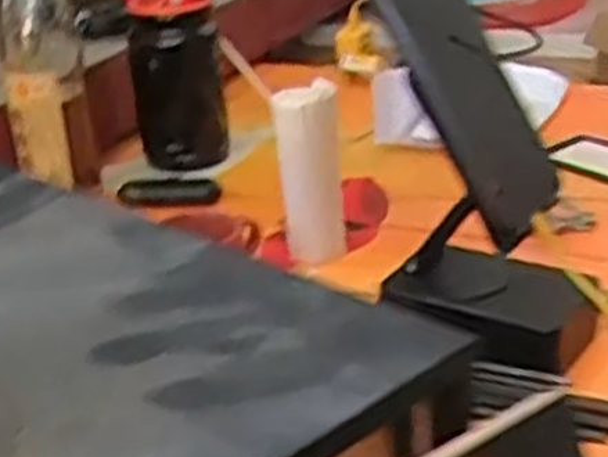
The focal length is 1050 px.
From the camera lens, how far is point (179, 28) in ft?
2.966

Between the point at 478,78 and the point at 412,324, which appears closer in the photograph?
the point at 412,324

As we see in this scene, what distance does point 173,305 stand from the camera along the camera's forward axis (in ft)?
0.988

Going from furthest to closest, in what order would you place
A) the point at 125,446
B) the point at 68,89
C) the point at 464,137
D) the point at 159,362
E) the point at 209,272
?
the point at 68,89 > the point at 464,137 > the point at 209,272 > the point at 159,362 > the point at 125,446

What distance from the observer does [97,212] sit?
36.8 centimetres

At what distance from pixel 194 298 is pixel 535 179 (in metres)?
0.349

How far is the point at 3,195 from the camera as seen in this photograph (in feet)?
1.278

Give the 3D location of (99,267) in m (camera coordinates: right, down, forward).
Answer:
(-0.065, 0.013, 0.331)

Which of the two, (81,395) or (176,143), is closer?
(81,395)

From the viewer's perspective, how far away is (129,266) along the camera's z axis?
1.086ft

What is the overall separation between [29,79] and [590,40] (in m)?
0.686

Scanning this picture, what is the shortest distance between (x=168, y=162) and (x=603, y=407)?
0.515m

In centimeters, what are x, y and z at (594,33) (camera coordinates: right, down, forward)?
(32.8, -21.8, 120.3)

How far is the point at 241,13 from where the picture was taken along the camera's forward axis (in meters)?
1.459

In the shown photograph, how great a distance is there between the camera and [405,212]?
0.810 meters

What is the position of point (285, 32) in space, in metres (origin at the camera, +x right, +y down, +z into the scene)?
(-0.026, -0.279, 1.526)

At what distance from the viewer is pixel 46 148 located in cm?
81.3

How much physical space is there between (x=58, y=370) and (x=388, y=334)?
0.089m

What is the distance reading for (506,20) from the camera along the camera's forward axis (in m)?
1.320

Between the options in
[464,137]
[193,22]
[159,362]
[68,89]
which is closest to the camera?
[159,362]

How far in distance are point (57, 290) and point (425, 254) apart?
1.183 ft

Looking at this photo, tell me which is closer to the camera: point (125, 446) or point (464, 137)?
point (125, 446)

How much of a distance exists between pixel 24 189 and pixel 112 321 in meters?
0.119
